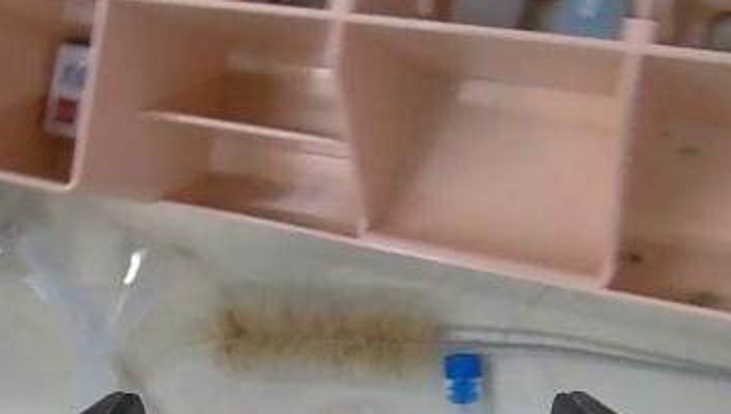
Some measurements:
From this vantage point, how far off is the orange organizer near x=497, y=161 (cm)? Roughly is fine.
about 30 cm
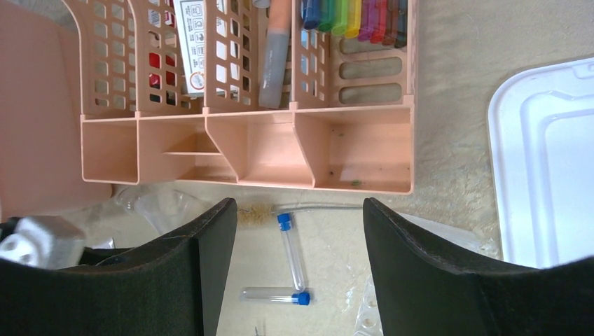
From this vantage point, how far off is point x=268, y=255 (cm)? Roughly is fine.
about 34 cm
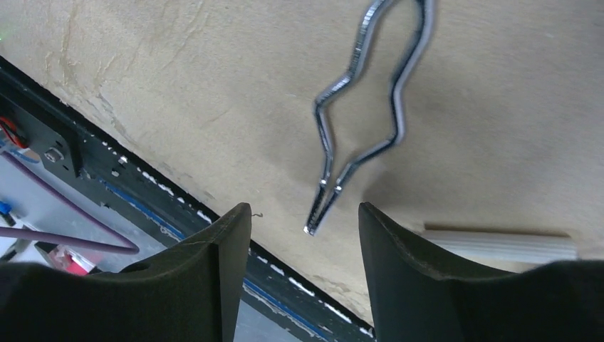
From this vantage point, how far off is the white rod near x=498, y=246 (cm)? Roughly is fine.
about 12 cm
